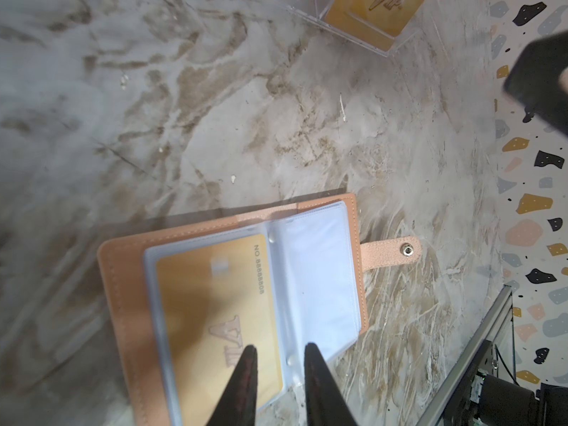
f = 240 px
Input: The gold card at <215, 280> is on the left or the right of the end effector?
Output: left
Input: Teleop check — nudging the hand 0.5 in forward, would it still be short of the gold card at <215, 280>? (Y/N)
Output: Y
